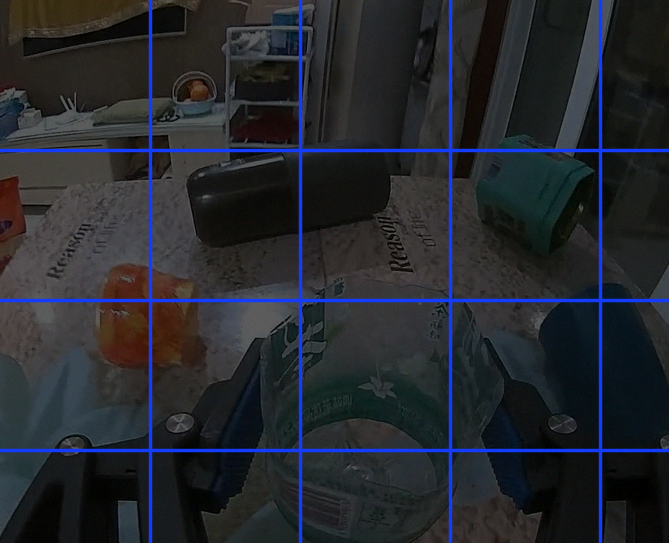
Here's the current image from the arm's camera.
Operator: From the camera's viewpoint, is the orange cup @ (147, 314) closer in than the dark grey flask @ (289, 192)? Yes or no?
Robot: yes
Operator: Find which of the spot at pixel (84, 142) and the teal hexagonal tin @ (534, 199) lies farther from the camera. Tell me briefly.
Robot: The spot at pixel (84, 142) is deeper.
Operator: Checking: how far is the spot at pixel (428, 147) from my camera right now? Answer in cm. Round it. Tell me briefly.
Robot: Estimated at 145 cm.
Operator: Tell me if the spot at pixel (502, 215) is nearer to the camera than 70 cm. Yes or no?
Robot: yes
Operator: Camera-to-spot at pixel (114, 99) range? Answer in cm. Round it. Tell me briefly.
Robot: 171 cm.
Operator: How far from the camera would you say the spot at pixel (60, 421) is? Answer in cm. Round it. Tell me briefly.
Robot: 20 cm or so.
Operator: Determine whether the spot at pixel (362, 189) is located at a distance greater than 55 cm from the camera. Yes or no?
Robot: no
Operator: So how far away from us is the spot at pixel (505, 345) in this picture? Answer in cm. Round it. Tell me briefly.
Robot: Depth: 27 cm.
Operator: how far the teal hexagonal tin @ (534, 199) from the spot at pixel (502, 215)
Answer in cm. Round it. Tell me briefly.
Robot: Approximately 4 cm.
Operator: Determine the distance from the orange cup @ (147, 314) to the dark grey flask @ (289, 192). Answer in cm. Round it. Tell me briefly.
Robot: ~16 cm
